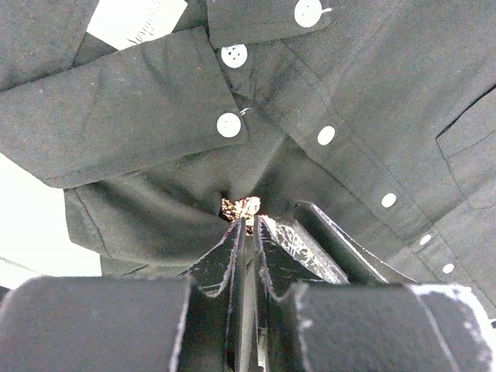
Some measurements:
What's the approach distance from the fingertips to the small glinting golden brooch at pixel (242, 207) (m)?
about 0.029 m

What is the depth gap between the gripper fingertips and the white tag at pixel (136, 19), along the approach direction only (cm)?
about 4.3 cm

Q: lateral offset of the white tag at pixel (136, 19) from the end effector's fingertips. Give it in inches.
left by 1.7 in

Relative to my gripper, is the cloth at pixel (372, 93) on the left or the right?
right

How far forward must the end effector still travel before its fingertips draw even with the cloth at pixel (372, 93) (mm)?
about 66 mm

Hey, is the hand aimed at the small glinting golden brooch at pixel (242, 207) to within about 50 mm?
yes

